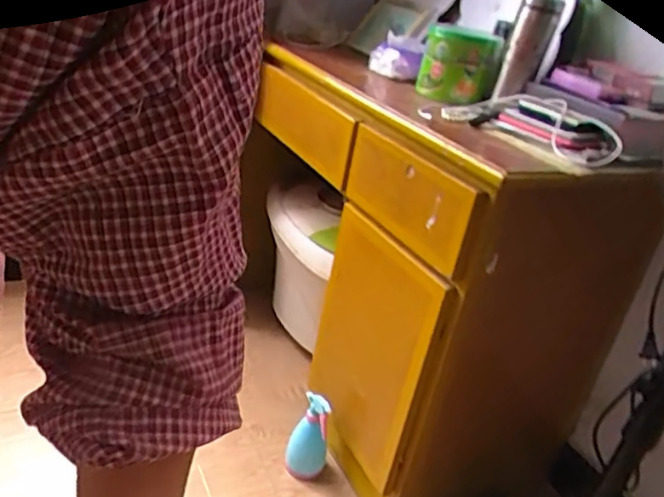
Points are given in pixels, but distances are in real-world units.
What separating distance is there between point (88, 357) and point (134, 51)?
187 mm

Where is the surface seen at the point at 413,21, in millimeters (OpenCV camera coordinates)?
(187, -522, 1380)

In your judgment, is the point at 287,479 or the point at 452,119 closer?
the point at 452,119

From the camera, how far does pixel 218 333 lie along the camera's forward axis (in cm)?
35.6

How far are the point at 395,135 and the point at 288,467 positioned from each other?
2.433ft

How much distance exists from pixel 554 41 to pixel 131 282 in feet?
3.42

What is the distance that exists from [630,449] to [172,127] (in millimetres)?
910

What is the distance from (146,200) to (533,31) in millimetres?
950

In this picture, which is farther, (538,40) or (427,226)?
(538,40)

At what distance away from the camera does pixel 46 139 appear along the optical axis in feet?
0.81

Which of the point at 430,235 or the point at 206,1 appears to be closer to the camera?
the point at 206,1

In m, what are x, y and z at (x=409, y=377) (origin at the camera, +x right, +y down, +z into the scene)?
(0.133, 0.221, 1.026)

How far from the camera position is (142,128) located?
0.842 ft

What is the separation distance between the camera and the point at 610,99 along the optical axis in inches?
39.41

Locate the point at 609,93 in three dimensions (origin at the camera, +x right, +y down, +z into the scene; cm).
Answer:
(46.9, -26.2, 101.1)

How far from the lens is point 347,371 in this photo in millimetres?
1187

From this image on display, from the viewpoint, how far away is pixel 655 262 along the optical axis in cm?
99.7

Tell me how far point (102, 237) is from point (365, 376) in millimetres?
894

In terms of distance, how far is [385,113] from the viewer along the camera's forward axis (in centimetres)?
103.2

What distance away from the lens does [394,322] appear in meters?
1.05

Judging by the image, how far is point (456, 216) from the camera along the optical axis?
34.69 inches

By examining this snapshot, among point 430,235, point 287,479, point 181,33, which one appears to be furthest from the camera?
point 287,479

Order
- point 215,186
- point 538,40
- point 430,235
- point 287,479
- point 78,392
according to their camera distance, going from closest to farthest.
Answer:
point 215,186 < point 78,392 < point 430,235 < point 538,40 < point 287,479
